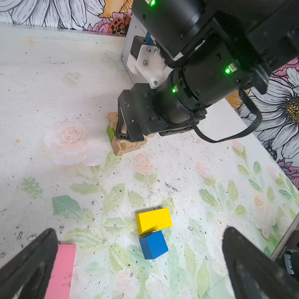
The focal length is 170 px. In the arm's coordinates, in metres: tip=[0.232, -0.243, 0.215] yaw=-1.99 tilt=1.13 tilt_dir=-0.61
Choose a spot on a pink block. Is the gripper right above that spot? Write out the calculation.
Pink block: at (62, 268)
Going straight down, the gripper lands at: (89, 262)
Gap right in the picture ~ -0.035 m
Gap up in the picture ~ -0.008 m
Picture right, in the arm's axes = (cos(yaw), sin(yaw)) = (cos(-1.99), sin(-1.99)) = (-0.407, -0.913)
Picture up, in the arm's axes = (-sin(yaw), cos(yaw)) = (0.913, -0.407)
Move = gap right * picture right + gap up * picture up = -0.035 * (-0.407, -0.913) + (-0.008) * (0.913, -0.407) = (0.007, 0.035) m
New position = tip + move = (0.232, -0.243) + (0.007, 0.035) = (0.239, -0.208) m
Length of the move = sqrt(0.007**2 + 0.035**2) = 0.036 m
Lined up (within 0.02 m)? 0.036 >= 0.02, so no
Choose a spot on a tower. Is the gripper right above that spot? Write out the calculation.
Tower: at (128, 148)
Going straight down, the gripper lands at: (89, 262)
Gap right in the picture ~ 0.039 m
Gap up in the picture ~ 0.167 m
Picture right, in the arm's axes = (cos(yaw), sin(yaw)) = (cos(-1.99), sin(-1.99)) = (-0.407, -0.913)
Picture up, in the arm's axes = (-sin(yaw), cos(yaw)) = (0.913, -0.407)
Move = gap right * picture right + gap up * picture up = 0.039 * (-0.407, -0.913) + 0.167 * (0.913, -0.407) = (0.137, -0.104) m
New position = tip + move = (0.232, -0.243) + (0.137, -0.104) = (0.369, -0.347) m
Length of the move = sqrt(0.137**2 + (-0.104)**2) = 0.172 m
Lined up (within 0.02 m)? 0.172 >= 0.02, so no
